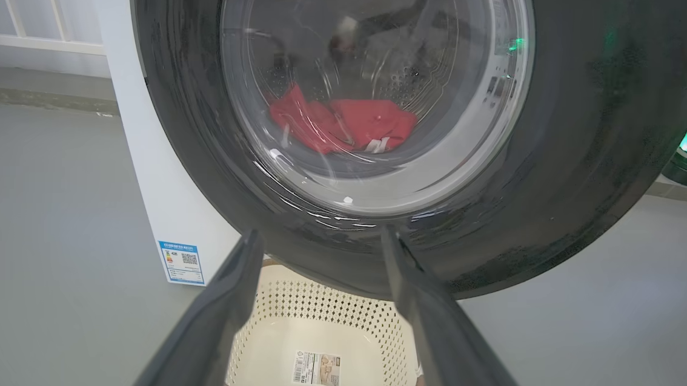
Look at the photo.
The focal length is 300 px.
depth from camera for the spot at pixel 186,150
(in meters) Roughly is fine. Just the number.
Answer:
0.36
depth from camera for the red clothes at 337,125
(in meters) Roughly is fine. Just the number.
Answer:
0.45
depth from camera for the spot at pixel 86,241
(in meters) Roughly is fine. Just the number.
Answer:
0.62
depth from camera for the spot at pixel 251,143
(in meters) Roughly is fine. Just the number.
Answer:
0.38
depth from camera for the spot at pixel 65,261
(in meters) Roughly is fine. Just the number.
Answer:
0.57
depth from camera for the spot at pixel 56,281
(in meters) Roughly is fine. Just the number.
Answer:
0.53
